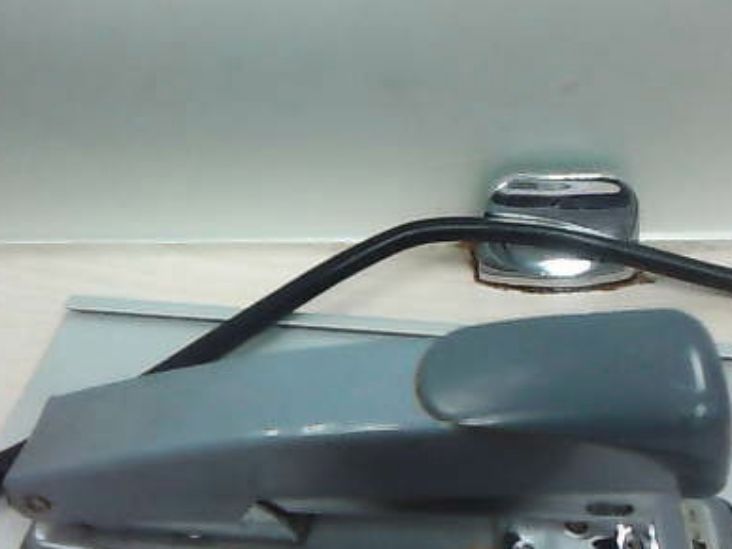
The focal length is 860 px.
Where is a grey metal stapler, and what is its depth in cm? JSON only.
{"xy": [555, 440], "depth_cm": 12.7}
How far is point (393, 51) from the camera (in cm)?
20.7
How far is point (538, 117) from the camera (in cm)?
22.0
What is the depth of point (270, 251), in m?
0.241
